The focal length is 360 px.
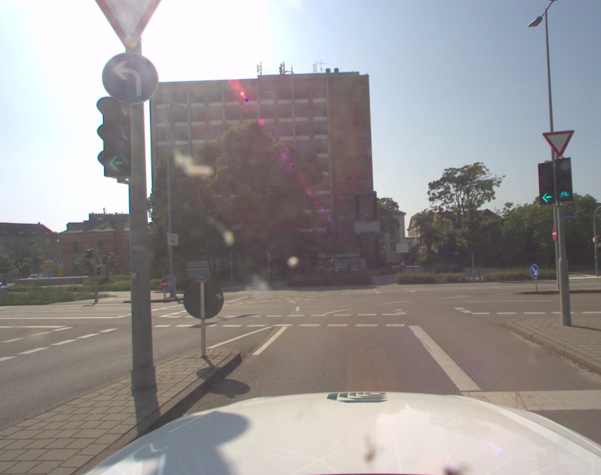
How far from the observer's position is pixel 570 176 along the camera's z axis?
6.07 meters

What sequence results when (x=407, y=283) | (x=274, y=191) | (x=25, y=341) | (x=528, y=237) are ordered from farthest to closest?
(x=274, y=191) > (x=528, y=237) > (x=407, y=283) > (x=25, y=341)

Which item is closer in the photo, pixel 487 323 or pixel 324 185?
pixel 487 323

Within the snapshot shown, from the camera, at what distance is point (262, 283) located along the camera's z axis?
38.9 m

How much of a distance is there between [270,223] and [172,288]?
2294 cm

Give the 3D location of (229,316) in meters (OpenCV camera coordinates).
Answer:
(-2.16, 2.44, 11.58)

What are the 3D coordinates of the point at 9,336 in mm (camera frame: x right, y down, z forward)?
(-7448, 2575, 10457)

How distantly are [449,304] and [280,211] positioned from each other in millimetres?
35767

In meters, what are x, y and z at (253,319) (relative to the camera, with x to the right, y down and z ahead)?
(-1.29, 2.34, 10.52)

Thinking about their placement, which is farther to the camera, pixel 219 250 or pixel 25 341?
pixel 219 250

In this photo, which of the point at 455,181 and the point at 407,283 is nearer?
the point at 407,283

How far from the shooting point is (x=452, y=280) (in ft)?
90.4

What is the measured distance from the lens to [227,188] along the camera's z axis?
44.2 m

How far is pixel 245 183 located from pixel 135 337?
1414 inches

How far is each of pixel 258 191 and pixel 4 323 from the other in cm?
3701

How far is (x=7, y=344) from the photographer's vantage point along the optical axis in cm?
919

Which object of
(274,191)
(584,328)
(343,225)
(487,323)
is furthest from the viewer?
(343,225)

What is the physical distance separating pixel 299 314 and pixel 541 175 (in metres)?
7.51

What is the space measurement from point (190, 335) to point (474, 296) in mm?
11111

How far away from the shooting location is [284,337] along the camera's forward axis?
7.61m

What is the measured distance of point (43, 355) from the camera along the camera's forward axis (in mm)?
7540

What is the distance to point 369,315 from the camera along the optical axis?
32.8 feet

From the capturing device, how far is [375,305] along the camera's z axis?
40.2ft
